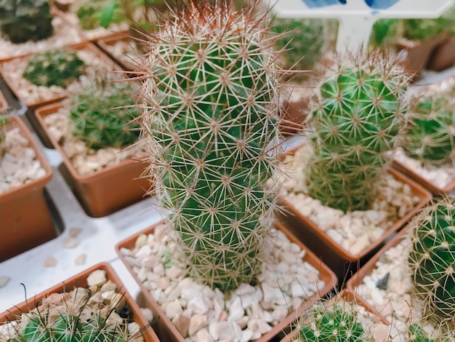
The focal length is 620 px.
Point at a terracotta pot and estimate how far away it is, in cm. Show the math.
Pixel: (335, 249)
Opposite edges: (309, 245), (431, 197)
Apparent size = √((431 - 309)² + (245 - 197)²) = 131 px
True size ≈ 6.0 cm
Depth = focal length × true size / apparent size = 620 × 6.0 / 131 = 28.4 cm
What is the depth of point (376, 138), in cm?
26.6
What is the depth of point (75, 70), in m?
0.375
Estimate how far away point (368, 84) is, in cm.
26.7
